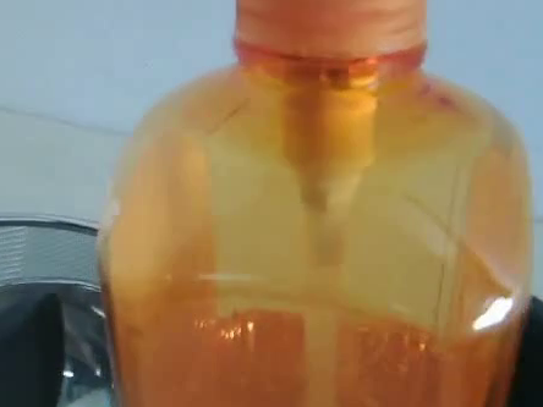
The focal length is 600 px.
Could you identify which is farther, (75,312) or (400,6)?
(400,6)

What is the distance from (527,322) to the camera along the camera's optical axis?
0.10m

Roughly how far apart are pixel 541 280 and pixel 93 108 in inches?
17.49

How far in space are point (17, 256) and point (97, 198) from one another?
0.20 m

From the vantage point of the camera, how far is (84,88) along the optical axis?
0.61 metres

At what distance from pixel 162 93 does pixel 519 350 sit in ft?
1.67

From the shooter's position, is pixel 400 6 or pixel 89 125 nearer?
pixel 400 6

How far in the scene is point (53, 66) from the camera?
2.006 feet

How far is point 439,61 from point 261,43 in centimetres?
14.6

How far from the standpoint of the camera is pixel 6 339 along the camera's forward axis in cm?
8.9

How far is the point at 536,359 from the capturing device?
0.09 meters

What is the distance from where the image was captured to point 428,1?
16.67 inches

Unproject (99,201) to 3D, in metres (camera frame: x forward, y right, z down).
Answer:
(0.498, -0.140, -0.002)

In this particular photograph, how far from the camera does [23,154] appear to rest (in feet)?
1.89

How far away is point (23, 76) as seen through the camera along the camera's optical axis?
0.64 meters

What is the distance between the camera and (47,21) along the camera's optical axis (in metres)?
0.58

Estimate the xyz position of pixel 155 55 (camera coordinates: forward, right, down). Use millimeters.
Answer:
(550, -106, -136)

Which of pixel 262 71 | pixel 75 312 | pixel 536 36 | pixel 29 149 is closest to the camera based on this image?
pixel 75 312

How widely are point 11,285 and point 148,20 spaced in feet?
1.06

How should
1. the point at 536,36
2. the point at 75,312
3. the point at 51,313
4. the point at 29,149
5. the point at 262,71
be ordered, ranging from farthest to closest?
the point at 29,149
the point at 262,71
the point at 536,36
the point at 75,312
the point at 51,313

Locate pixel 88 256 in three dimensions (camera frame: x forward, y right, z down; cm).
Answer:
(29.9, -8.9, 2.5)

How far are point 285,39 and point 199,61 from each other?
92mm

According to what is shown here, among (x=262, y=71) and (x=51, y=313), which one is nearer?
(x=51, y=313)
